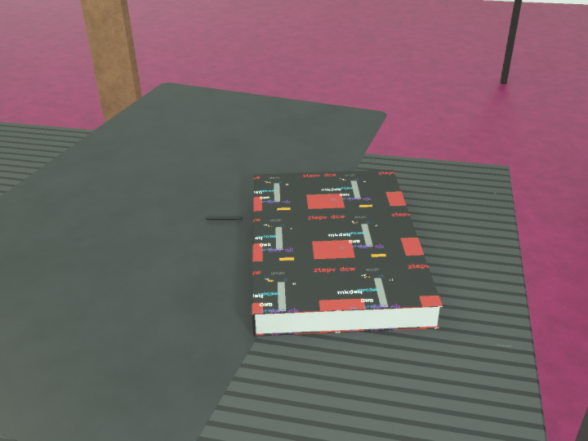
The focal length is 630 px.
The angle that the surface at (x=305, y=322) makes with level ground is 90°.
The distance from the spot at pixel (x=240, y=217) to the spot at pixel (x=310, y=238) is 108 mm.
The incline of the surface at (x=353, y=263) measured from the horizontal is 0°.
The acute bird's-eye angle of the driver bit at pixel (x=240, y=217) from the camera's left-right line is 0°.
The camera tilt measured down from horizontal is 34°.
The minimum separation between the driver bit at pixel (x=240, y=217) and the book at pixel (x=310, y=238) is 14 mm.
